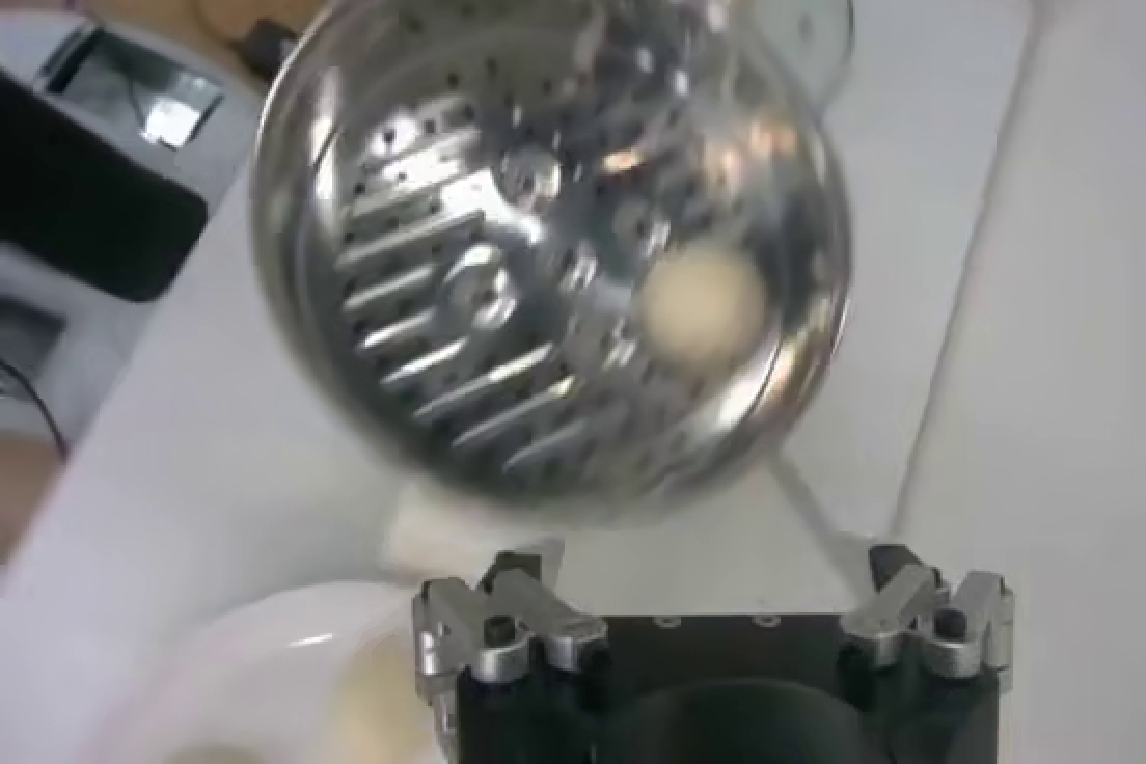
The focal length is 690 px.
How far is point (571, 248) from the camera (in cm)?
40.3
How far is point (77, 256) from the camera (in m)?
0.837
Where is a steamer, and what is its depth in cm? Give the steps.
Position in the image: (517, 250)
Opposite edges: (258, 256), (850, 256)
Apparent span = 850 - 258 = 592 px
Physical span: about 30.8 cm
Distance = focal length * physical span / apparent span = 690 * 30.8 / 592 = 35.9 cm
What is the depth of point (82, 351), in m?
0.882
